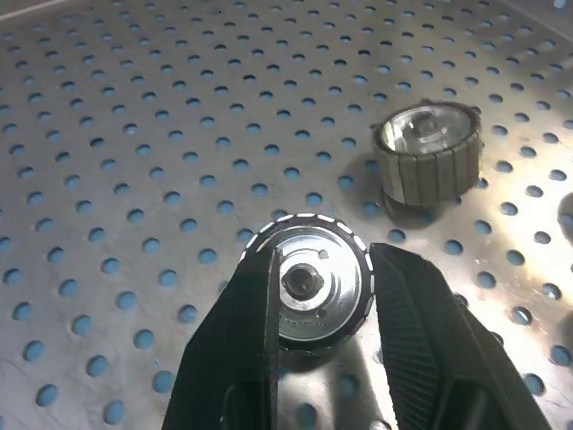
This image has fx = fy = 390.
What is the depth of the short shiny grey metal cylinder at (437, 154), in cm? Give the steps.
True size ~ 3.6 cm
Opposite edges: (376, 154), (479, 154)
Size in pixels = 479 - 376 = 103 px
Depth = focal length * true size / size in pixels = 390 * 3.6 / 103 = 13.6 cm
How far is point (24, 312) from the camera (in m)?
0.138
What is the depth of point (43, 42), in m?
0.230
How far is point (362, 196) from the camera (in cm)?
16.5
